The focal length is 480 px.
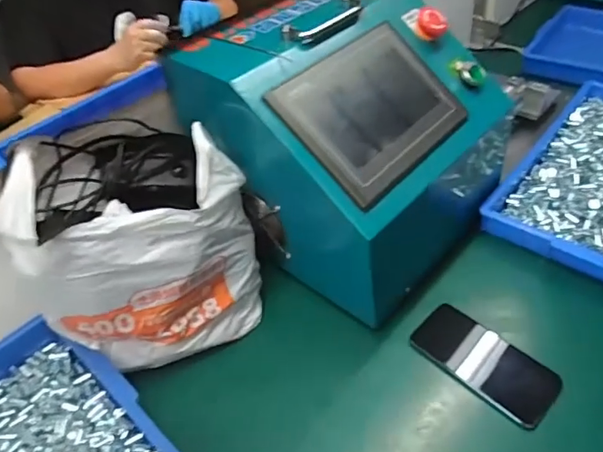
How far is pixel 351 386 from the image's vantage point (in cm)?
53.7

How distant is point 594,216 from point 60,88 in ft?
3.518

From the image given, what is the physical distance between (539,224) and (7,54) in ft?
3.891

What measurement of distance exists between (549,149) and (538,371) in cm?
38.9

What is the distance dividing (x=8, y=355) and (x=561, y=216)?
702mm

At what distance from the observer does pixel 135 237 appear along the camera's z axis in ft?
1.542

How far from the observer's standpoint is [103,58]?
1.075 metres

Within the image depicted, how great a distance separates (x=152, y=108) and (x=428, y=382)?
0.454 metres

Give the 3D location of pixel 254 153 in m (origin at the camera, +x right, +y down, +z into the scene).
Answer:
(-0.053, -0.084, 0.559)

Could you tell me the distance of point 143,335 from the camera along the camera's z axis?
51.9 cm

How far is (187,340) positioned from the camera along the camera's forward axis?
545 millimetres

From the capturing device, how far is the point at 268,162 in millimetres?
562

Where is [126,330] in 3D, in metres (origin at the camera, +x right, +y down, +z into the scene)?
(-0.177, 0.106, 0.508)

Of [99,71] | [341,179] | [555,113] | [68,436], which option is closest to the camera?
[341,179]

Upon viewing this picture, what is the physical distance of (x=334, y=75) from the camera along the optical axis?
20.06 inches

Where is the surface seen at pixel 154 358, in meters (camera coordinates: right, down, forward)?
(-0.159, 0.145, 0.545)

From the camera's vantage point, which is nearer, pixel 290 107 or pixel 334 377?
pixel 290 107

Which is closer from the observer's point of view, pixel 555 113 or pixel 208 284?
pixel 208 284

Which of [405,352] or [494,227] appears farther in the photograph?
[494,227]

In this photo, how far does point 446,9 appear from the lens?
3.178ft

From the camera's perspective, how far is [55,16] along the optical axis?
1.157 m

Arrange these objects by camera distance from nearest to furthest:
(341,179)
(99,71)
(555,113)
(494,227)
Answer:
(341,179) < (494,227) < (555,113) < (99,71)

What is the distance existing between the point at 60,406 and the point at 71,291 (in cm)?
15.0
